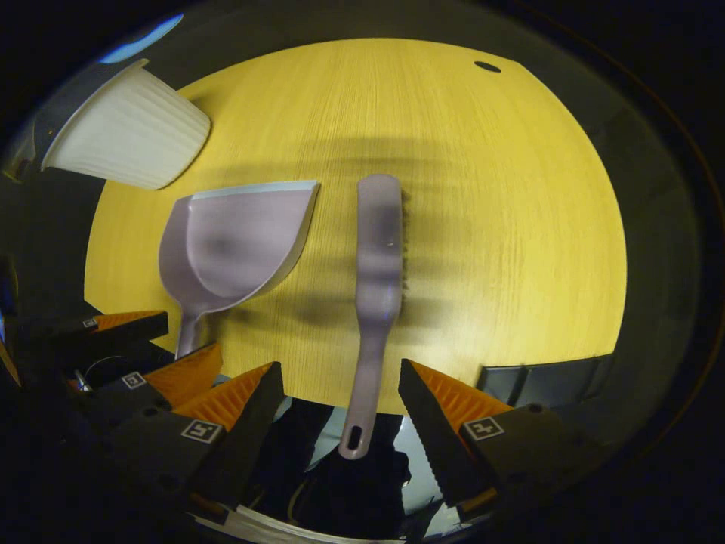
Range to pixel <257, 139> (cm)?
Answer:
Pixel <257, 139> sits about 24.2 cm away.
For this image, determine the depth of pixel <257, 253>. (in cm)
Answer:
Estimated at 23.8 cm.
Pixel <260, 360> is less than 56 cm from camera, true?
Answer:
Yes.
